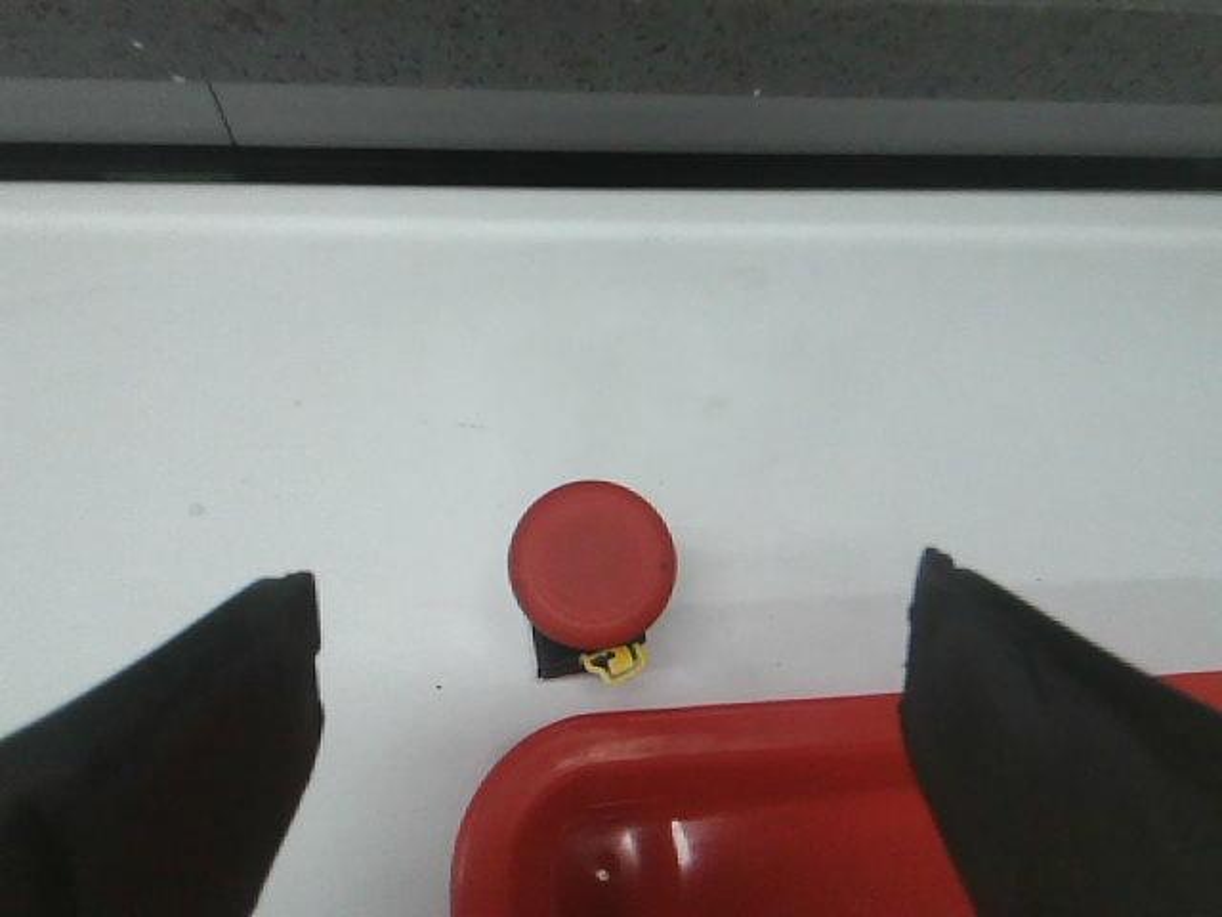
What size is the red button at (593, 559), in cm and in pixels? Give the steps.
Physical span ≈ 3.7 cm
Edge pixels: (593, 482), (593, 648)
Span in pixels = 648 − 482 = 166 px
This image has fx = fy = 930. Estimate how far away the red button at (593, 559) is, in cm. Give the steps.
Distance = focal length × physical span / span in pixels = 930 × 3.7 / 166 = 20.7 cm
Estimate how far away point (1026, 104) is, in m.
0.307
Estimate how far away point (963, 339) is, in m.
0.327
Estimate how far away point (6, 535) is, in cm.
27.3
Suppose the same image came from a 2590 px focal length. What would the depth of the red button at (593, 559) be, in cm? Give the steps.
Distance = focal length × physical span / span in pixels = 2590 × 3.7 / 166 = 57.7 cm
